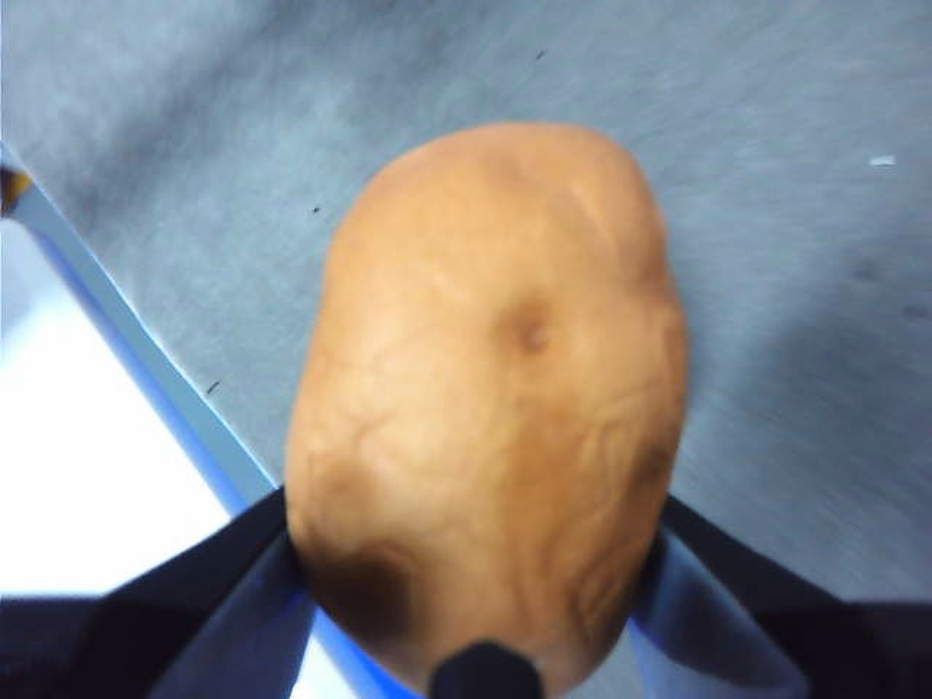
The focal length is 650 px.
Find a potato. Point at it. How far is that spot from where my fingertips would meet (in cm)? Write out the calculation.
Where the fingertips would meet: pixel (477, 474), depth ≈ 13.4 cm
Potato: pixel (490, 407), depth ≈ 7.5 cm
Forward = object depth - fingertip depth = 7.5 - 13.4 = -5.9 cm
Right of the fingertips ≈ 0.2 cm
Down from the fingertips ≈ -1.9 cm
Distance = √(forward² + right² + down²) = √((-5.9)² + 0.2² + (-1.9)²) = 6.2 cm
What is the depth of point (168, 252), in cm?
37.9
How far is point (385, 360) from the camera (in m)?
0.08
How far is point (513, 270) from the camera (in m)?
0.08
